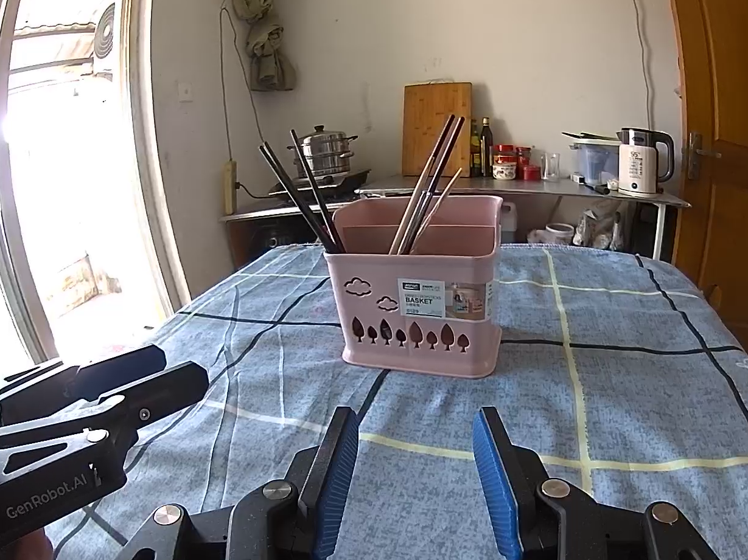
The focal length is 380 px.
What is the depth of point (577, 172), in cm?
142.5
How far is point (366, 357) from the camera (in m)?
0.354
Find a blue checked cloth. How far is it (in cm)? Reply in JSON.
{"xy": [619, 376], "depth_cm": 29.6}
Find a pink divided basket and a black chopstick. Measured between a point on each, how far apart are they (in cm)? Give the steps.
Pink divided basket: at (443, 283), depth ≈ 29.3 cm
Black chopstick: at (305, 211), depth ≈ 30.7 cm
Difference across the image ≈ 13.5 cm
Depth difference = 30.7 − 29.3 = 1.4 cm
Distance = √(difference across the image² + depth difference²) = √(13.5² + 1.4²) = 13.6 cm
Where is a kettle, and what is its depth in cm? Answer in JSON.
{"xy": [639, 179], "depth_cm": 101.8}
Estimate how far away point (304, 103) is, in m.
1.589
